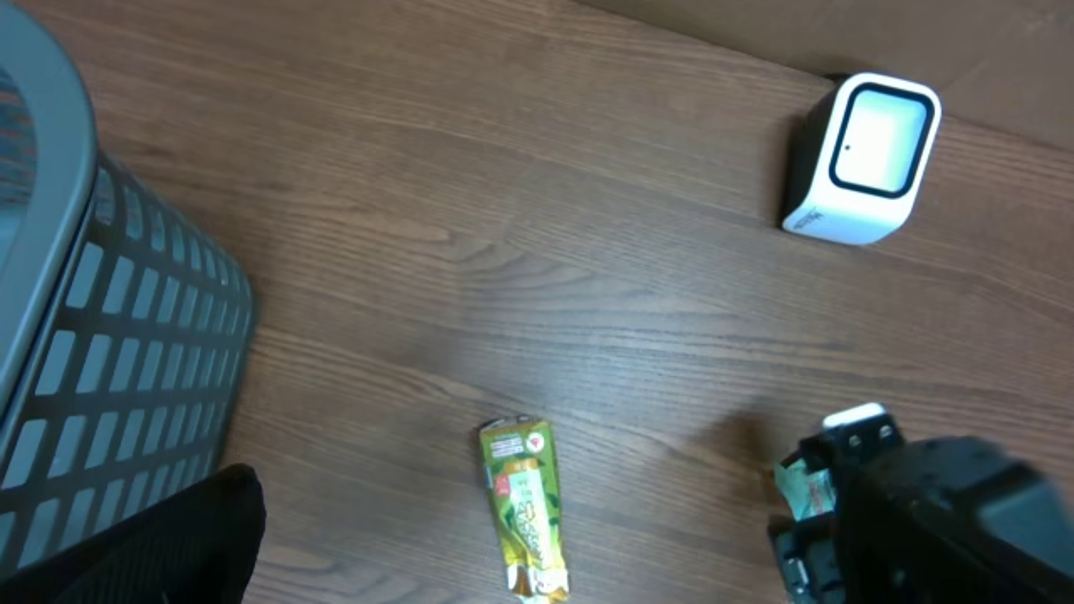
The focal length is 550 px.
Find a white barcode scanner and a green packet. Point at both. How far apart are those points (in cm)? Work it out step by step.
White barcode scanner: pixel (866, 133), depth ≈ 43.8 cm
Green packet: pixel (516, 437), depth ≈ 41.7 cm
Gap in the image plane ≈ 37.1 cm
Depth gap = 43.8 - 41.7 = 2.1 cm
Total distance = √(gap in the image plane² + depth gap²) = √(37.1² + 2.1²) = 37.2 cm
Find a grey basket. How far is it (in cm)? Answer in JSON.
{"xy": [125, 292], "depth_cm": 24.9}
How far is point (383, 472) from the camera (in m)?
0.443
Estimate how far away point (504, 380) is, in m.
0.462
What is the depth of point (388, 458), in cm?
44.5
